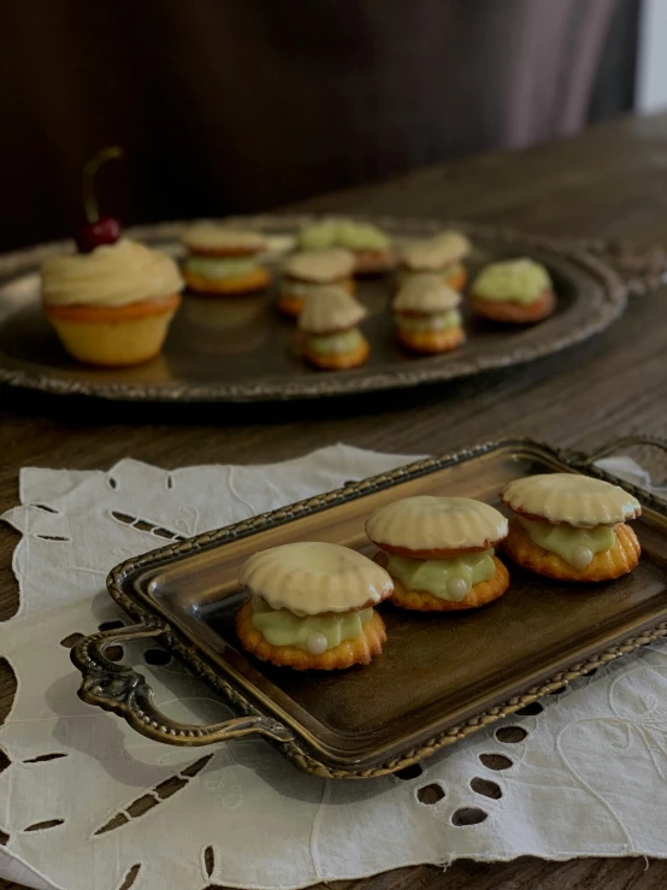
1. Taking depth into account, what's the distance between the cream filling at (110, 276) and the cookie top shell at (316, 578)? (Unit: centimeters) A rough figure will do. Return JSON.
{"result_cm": 40}
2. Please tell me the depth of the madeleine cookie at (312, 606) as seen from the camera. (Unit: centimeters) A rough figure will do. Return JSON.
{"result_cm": 69}
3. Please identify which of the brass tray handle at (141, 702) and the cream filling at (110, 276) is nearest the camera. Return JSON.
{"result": "brass tray handle"}
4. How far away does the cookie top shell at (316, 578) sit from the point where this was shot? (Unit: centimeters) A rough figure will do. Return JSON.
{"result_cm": 70}
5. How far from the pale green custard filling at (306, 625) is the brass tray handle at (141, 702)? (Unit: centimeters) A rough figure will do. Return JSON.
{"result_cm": 8}
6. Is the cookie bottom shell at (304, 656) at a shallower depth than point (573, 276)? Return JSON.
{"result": true}
